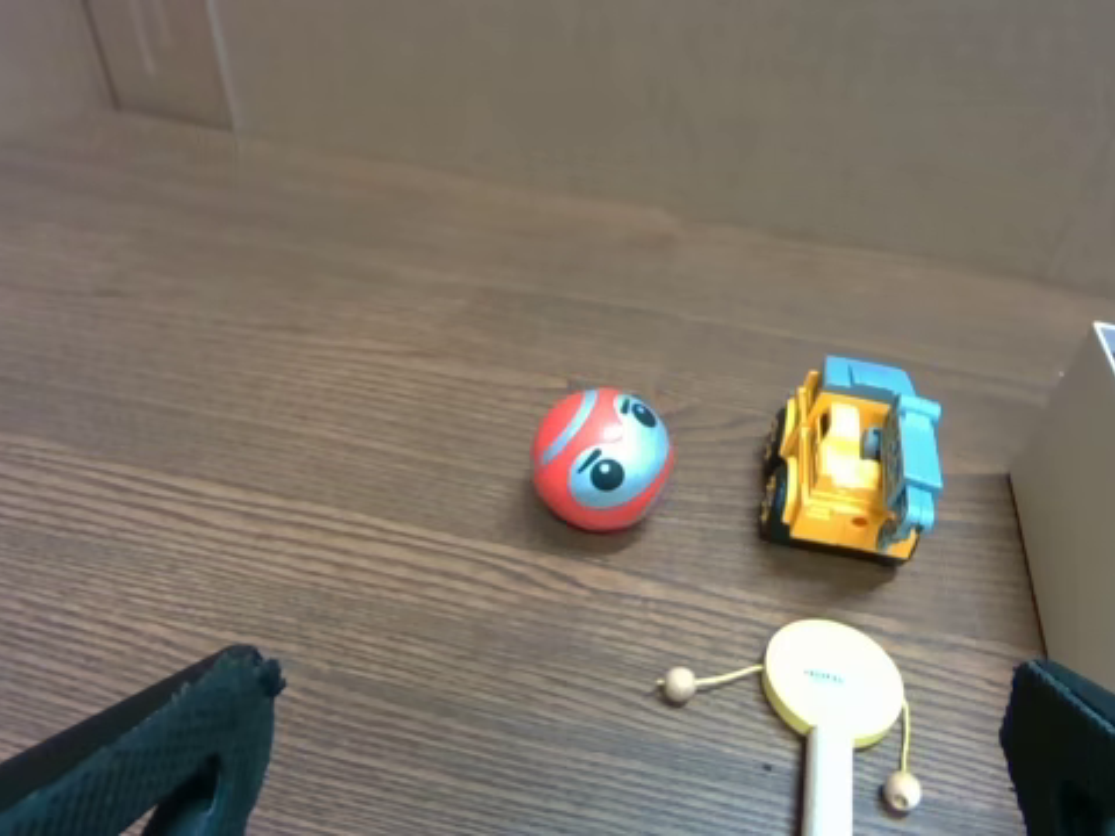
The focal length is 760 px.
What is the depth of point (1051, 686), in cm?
8.6
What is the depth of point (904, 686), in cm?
28.5
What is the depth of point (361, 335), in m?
0.419
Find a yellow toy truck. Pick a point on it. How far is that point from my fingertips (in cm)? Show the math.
Where the fingertips would meet: at (637, 687), depth: about 9.5 cm
Yellow toy truck: at (851, 498), depth: about 29.1 cm
Forward = object depth - fingertip depth = 29.1 - 9.5 = 19.6 cm
Right of the fingertips: about 8.0 cm
Down from the fingertips: about -0.4 cm
Distance = sqrt(forward^2 + right^2 + down^2) = sqrt(19.6^2 + 8.0^2 + (-0.4)^2) = 21.2 cm
